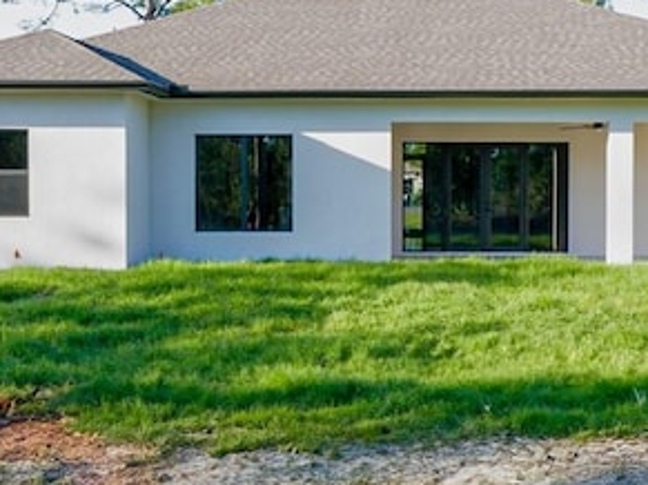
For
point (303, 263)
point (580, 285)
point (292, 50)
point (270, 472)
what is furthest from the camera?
point (292, 50)

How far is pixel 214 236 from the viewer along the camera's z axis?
13.9 metres

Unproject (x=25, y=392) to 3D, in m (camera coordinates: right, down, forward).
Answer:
(-2.29, 1.16, 7.20)

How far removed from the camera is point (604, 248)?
1510 cm

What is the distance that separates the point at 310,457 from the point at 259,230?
8.50 m

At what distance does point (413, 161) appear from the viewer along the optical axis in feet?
52.0

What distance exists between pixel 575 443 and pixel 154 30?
508 inches

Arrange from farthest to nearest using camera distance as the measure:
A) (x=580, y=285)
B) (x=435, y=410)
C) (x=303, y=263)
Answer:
(x=303, y=263) > (x=580, y=285) > (x=435, y=410)

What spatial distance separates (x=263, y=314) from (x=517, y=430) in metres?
4.11

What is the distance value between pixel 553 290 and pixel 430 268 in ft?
7.30

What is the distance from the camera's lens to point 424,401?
661cm

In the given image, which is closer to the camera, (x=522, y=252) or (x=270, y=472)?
(x=270, y=472)

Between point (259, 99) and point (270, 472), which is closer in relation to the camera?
point (270, 472)

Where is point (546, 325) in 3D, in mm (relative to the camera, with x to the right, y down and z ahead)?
(2229, 836, 8791)

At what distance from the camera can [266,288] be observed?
426 inches

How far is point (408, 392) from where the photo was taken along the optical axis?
681 cm

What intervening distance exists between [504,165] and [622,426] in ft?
33.2

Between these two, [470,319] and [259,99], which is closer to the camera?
[470,319]

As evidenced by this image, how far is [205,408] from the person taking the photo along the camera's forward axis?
668 cm

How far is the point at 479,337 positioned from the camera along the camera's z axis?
330 inches

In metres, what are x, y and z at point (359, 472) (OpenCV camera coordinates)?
(0.22, 1.35, 5.28)

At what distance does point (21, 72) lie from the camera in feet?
41.6

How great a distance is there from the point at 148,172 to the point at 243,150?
1487 mm
